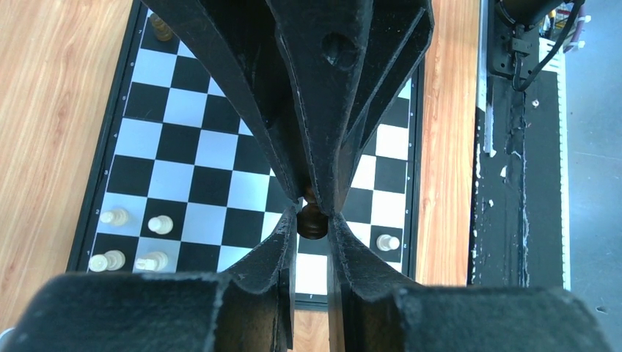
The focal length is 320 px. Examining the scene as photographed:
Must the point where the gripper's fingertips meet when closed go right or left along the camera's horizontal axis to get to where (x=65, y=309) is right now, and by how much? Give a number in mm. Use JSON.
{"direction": "left", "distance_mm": 25}

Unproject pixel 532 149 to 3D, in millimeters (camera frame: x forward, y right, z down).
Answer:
(396, 271, -38)

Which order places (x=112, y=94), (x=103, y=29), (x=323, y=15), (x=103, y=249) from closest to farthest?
1. (x=323, y=15)
2. (x=103, y=249)
3. (x=112, y=94)
4. (x=103, y=29)

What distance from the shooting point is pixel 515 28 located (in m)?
0.416

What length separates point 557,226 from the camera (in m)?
0.383

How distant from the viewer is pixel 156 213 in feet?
0.936

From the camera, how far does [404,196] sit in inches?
13.14

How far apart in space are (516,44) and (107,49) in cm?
48.6

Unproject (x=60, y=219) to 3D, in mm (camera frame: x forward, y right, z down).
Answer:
(288, -236, 37)

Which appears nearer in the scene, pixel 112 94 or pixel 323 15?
pixel 323 15

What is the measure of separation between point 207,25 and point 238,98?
0.024 m

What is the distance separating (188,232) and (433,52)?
1.153ft

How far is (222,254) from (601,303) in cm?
44.5

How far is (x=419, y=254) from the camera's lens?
34.8 cm

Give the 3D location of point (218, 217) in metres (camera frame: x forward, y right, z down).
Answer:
(0.295, -0.091, 0.036)

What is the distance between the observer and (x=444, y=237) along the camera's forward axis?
35.7cm

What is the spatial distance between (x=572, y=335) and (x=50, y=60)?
42.2 cm

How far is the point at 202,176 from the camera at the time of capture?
0.298 m

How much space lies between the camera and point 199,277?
0.115 feet

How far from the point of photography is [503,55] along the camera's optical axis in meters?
0.408

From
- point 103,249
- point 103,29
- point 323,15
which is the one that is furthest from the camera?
point 103,29

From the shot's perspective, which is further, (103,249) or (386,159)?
(386,159)

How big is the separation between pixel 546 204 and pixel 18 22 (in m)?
0.610

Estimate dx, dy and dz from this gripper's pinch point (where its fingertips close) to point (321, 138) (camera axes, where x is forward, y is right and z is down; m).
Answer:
(-0.058, 0.003, -0.029)

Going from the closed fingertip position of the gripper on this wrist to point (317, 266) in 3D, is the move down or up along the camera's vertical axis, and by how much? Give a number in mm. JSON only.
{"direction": "down", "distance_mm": 67}

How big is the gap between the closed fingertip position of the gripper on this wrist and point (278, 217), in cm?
16.1

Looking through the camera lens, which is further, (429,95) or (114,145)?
(429,95)
